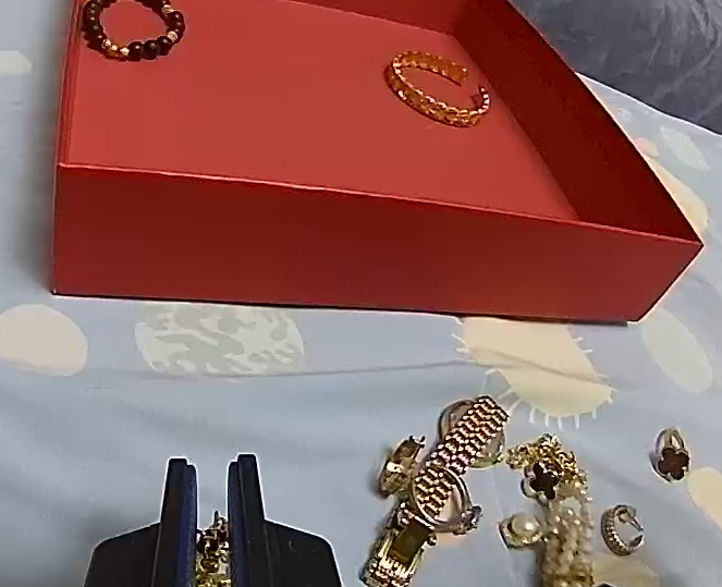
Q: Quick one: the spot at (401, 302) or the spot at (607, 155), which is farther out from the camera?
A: The spot at (607, 155)
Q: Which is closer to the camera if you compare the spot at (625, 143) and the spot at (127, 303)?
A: The spot at (127, 303)
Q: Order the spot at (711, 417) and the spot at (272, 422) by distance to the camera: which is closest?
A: The spot at (272, 422)
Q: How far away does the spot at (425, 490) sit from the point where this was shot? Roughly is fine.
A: 19 cm
